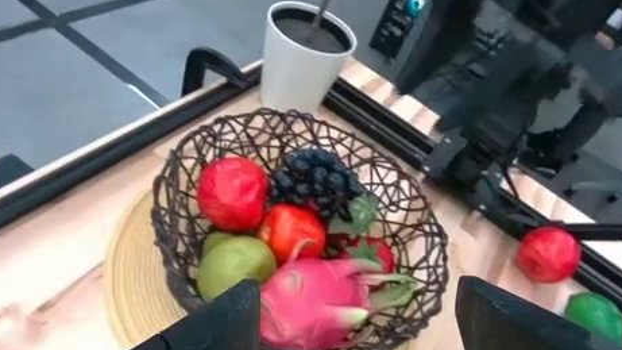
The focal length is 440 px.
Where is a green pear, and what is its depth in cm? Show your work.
Position in the image: (235, 261)
Edges: (198, 276), (271, 251)
Span in the image = √((271 - 198)² + (276 - 251)²) = 77 px
Real span ≈ 7.4 cm
Distance = focal length × real span / span in the image = 440 × 7.4 / 77 = 42.3 cm
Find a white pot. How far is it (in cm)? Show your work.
Position in the image: (308, 56)
Edges: (263, 53), (348, 60)
Span in the image = √((348 - 263)² + (60 - 53)²) = 85 px
Real span ≈ 12.3 cm
Distance = focal length × real span / span in the image = 440 × 12.3 / 85 = 63.7 cm
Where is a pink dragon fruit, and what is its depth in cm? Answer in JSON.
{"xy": [315, 303], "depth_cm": 38.2}
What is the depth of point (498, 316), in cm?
8.3
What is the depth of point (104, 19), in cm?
217.5
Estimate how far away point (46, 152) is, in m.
1.583
